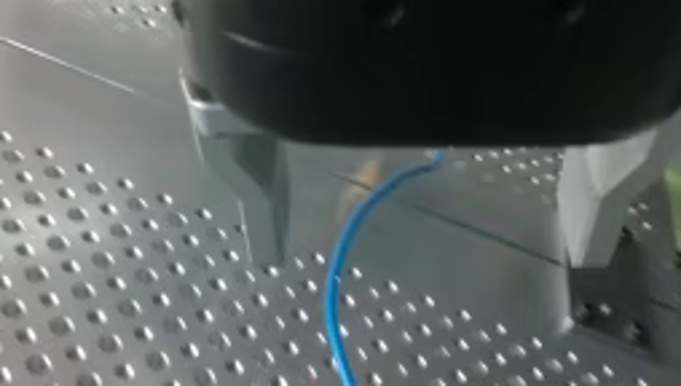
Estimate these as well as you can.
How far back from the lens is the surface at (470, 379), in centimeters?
38 cm
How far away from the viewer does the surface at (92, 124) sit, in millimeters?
423 mm
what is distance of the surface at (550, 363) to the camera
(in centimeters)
41 cm
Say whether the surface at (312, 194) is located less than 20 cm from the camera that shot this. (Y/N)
N
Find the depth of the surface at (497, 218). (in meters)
0.48 m
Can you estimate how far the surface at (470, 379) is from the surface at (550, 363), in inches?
2 in
